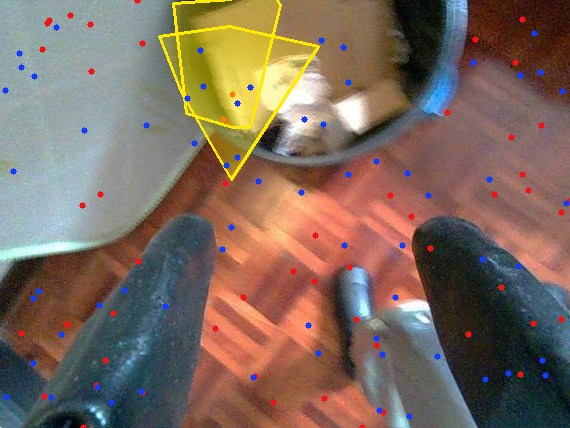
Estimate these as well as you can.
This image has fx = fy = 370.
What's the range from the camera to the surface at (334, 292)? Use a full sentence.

The depth of the surface at (334, 292) is 63.5 centimetres.

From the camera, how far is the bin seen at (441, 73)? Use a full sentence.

Looking through the camera, the bin seen at (441, 73) is about 38.0 centimetres away.

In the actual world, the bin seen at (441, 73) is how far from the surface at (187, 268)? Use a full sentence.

The segment joining the bin seen at (441, 73) and the surface at (187, 268) has a length of 39.0 centimetres.

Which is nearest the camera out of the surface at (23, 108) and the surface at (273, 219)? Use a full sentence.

Of the surface at (23, 108) and the surface at (273, 219), the camera is closer to the surface at (23, 108).

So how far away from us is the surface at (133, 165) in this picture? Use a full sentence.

Looking through the camera, the surface at (133, 165) is about 55.9 centimetres away.

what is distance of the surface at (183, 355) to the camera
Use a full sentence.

The surface at (183, 355) lies at roughly 7.1 centimetres from the camera.

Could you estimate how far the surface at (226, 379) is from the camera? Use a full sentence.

Relative to the camera, the surface at (226, 379) sits at a depth of 67.6 centimetres.

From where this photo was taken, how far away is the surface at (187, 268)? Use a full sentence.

From the viewpoint of this photo, the surface at (187, 268) is 7.3 centimetres away.

